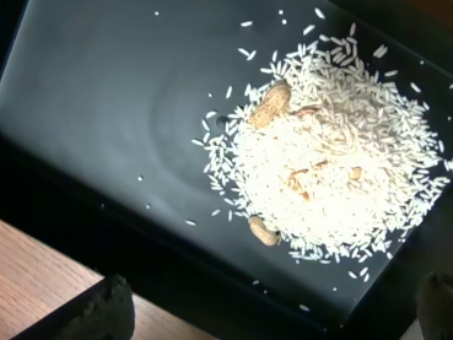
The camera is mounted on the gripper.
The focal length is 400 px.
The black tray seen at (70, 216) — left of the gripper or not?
Yes.
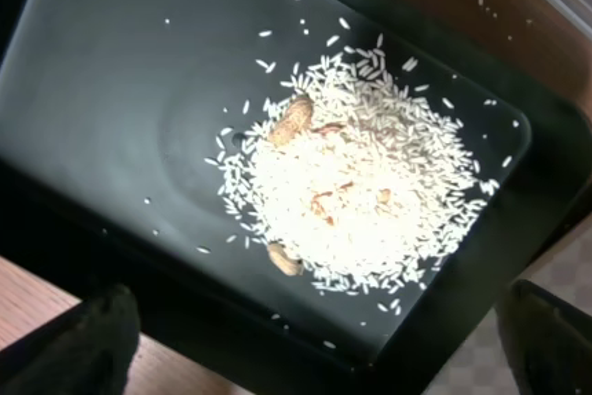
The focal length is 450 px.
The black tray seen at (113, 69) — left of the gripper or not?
Yes.
